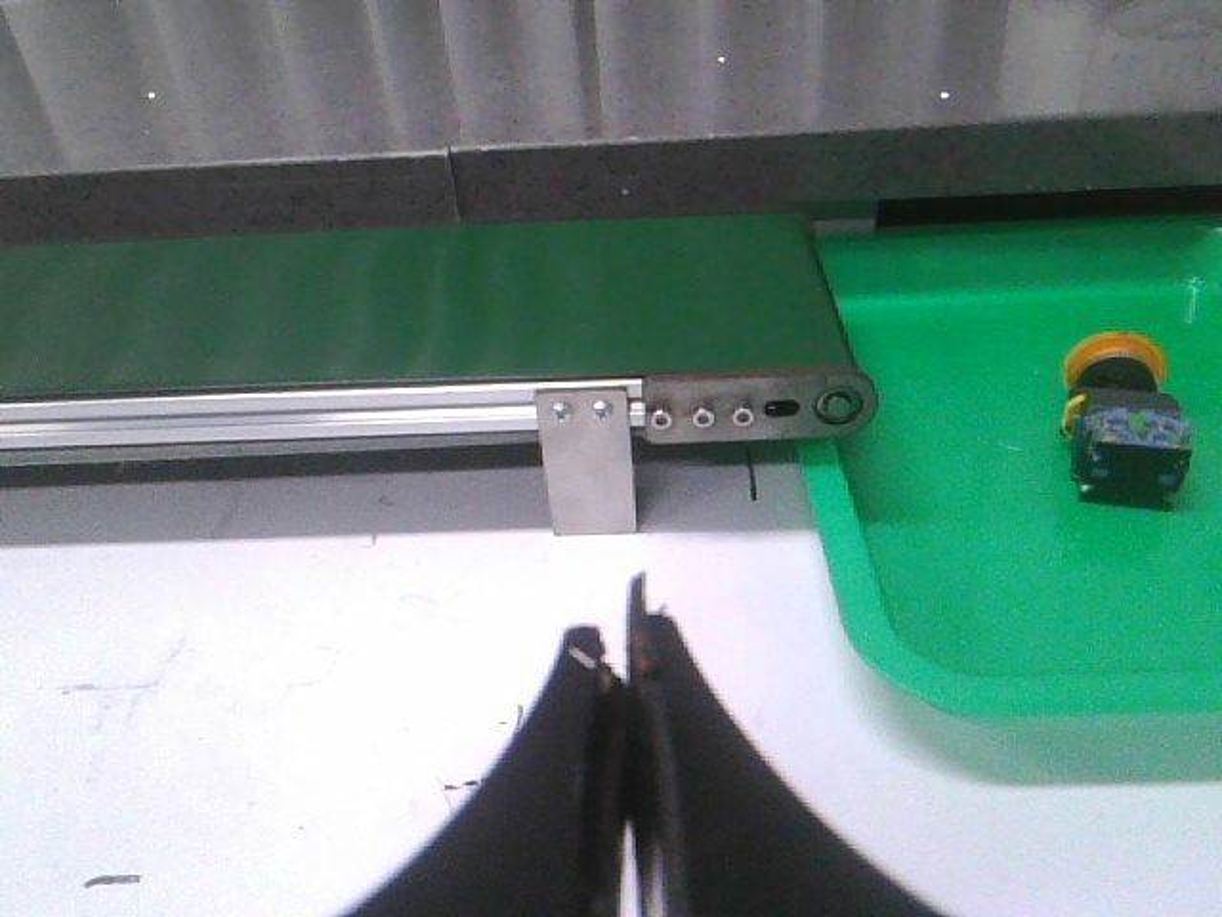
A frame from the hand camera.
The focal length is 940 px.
Question: Imagine sliding the button at <1119, 417> to where the metal bracket at <587, 461> is: how far left/right, up/down and forward/back does it go, by the camera's axes? Use cm.
Answer: 20.4 cm left, 1.7 cm down and 1.3 cm back.

Question: Toward the button at <1119, 417> in the image: is the green tray at <953, 610> moved up or down?
Answer: Up.

Question: Horizontally in the image, is the metal bracket at <587, 461> on the left or the right of the green tray at <953, 610>?
Answer: Left.

Question: is the metal bracket at <587, 461> less than 2 cm across
Answer: No.

